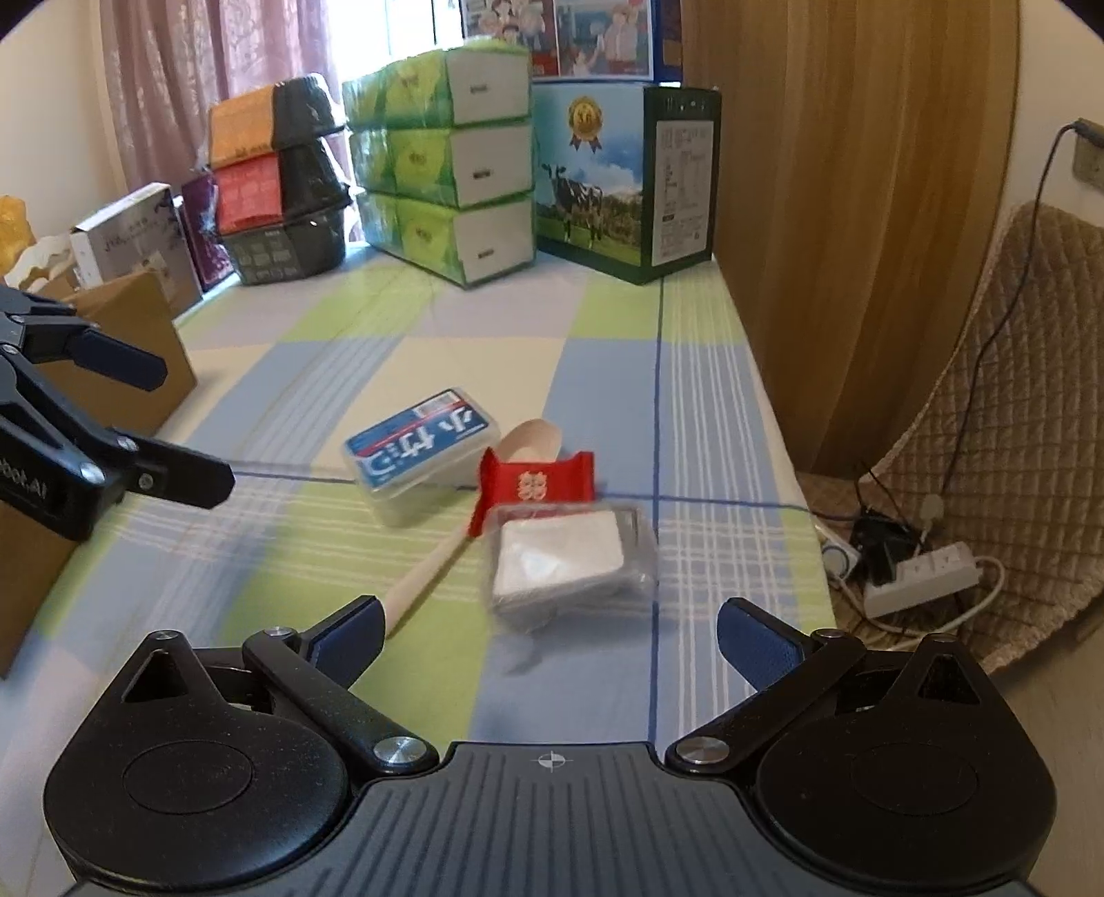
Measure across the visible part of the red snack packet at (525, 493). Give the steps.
True size ≈ 6.0 cm
Edge pixels: (479, 492), (594, 496)
Apparent size = √((594 - 479)² + (496 - 492)²) = 115 px
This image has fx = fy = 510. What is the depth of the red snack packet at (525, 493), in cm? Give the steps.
Depth = focal length · true size / apparent size = 510 · 6.0 / 115 = 26.6 cm
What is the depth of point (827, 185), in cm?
50.6
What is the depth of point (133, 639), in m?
0.22
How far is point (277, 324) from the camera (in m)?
0.48
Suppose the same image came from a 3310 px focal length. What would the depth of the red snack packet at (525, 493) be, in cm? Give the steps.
Depth = focal length · true size / apparent size = 3310 · 6.0 / 115 = 172.7 cm
